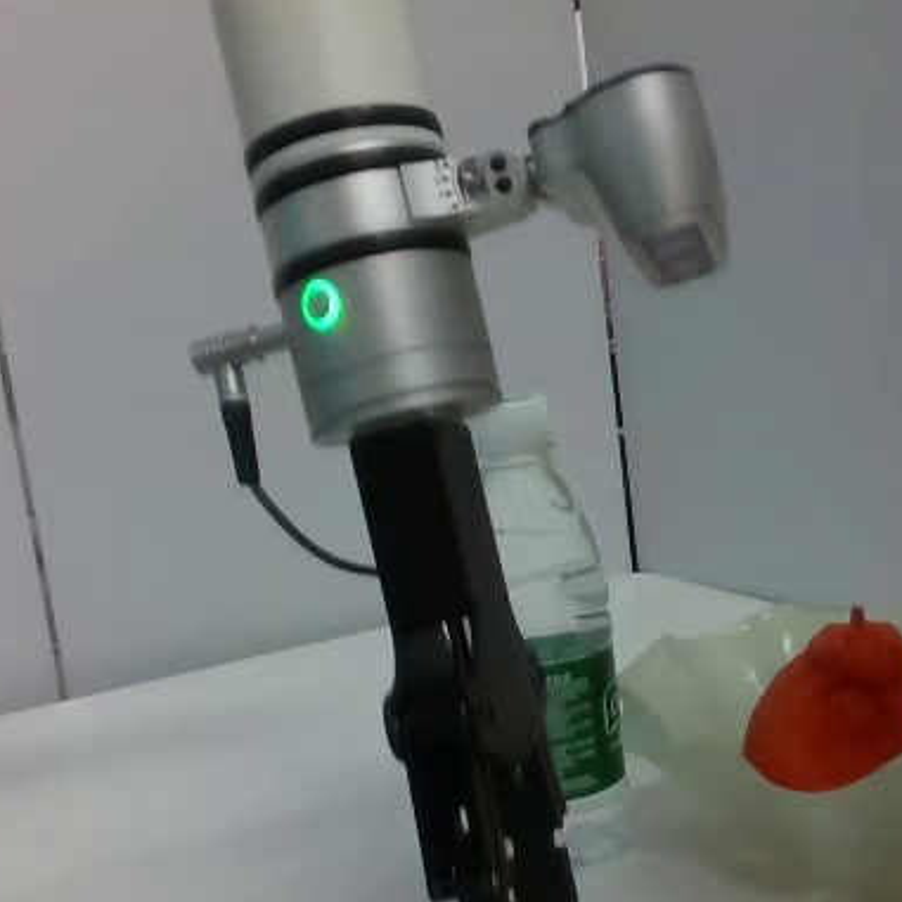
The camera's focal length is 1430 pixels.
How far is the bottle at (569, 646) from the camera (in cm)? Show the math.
True span ≈ 17.9 cm
Endpoints: (514, 402), (617, 852)
Apparent span = √((617 - 514)² + (852 - 402)²) = 462 px
Depth = focal length · true span / apparent span = 1430 · 17.9 / 462 = 55.4 cm
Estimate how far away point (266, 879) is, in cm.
57.1
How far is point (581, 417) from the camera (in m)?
1.025
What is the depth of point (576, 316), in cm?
101.3
